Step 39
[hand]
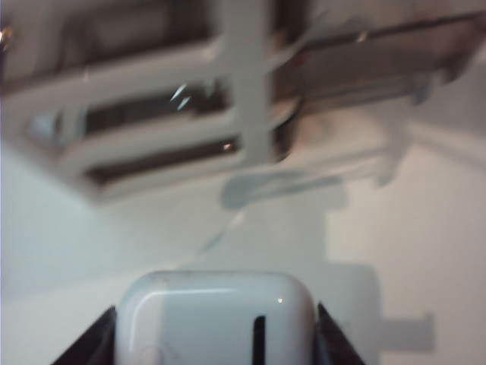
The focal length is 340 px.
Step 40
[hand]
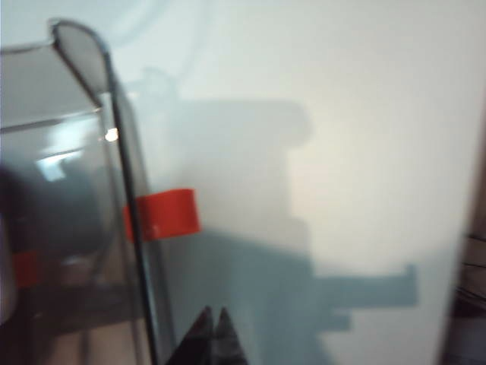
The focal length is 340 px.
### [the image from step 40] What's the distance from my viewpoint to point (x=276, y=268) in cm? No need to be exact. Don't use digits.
Eighteen centimetres

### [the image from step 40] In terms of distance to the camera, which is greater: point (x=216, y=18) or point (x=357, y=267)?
Point (x=216, y=18)

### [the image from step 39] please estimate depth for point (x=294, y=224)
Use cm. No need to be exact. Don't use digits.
Twenty-three centimetres

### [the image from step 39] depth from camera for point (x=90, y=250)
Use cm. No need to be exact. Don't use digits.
Twenty-four centimetres

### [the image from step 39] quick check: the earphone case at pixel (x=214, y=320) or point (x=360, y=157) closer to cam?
The earphone case at pixel (x=214, y=320)

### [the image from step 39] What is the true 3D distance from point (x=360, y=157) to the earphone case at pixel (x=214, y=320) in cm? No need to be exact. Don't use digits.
Nineteen centimetres

